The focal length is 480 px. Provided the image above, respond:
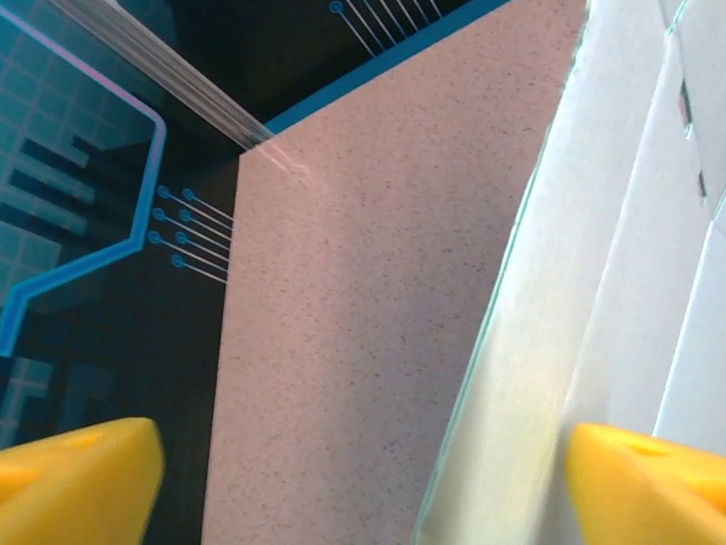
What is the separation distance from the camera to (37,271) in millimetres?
487

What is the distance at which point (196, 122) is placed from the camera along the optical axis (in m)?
0.746

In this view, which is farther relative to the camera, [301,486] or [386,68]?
[386,68]

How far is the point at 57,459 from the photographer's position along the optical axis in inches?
2.86

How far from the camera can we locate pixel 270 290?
0.642 meters

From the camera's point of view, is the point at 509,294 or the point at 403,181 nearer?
the point at 509,294

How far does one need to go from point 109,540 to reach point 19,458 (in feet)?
0.064

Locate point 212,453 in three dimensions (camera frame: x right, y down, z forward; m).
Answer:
(-0.187, 0.224, 0.590)

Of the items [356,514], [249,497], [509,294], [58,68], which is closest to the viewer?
[509,294]

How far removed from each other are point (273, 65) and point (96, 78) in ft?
0.805

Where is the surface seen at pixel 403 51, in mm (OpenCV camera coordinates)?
(58, -315, 681)

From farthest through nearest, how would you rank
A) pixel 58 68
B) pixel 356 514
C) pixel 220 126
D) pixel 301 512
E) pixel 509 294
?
pixel 220 126 → pixel 58 68 → pixel 301 512 → pixel 356 514 → pixel 509 294

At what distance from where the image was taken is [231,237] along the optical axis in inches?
29.11

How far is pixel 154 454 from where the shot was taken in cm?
9.3

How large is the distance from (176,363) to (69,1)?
0.478m

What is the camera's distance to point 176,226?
2.154ft

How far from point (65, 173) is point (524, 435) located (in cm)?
60.5

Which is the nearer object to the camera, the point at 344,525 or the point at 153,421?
the point at 344,525

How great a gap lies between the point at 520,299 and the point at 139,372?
1.812ft

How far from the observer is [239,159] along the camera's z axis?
807 mm

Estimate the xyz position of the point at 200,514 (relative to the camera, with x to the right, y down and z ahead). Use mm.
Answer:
(-191, 284, 556)

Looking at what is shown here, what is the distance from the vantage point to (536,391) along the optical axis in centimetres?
9.3

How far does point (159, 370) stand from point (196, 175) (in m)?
0.300
